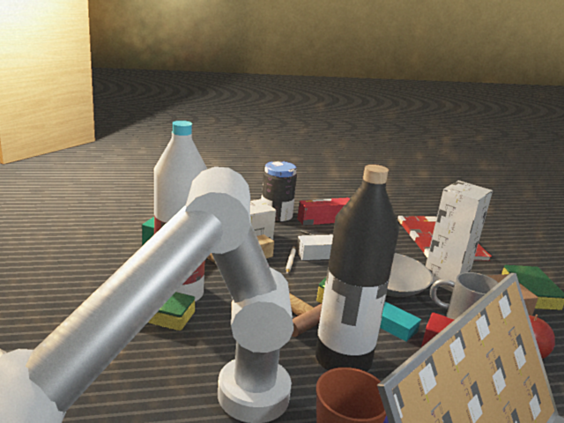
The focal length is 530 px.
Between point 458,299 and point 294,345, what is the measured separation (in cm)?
29.8

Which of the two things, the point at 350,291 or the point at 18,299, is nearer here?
the point at 350,291

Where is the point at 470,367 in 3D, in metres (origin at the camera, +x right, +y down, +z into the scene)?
(0.213, 0.178, 0.614)

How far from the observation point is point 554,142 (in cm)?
223.5

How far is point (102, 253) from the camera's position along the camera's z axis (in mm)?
1048

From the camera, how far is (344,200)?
1301 millimetres

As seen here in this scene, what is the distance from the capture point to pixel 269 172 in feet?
4.008

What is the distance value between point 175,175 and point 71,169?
2.518 feet

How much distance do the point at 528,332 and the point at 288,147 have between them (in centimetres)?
121.0

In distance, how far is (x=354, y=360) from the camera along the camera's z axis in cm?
77.9

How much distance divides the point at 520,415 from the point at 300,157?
1180 mm

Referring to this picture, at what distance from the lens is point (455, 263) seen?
3.364 ft

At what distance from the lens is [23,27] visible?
1379 millimetres

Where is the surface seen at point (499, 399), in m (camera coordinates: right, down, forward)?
(0.258, 0.224, 0.645)

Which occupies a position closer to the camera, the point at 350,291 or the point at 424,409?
the point at 424,409

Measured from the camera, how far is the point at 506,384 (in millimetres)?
664
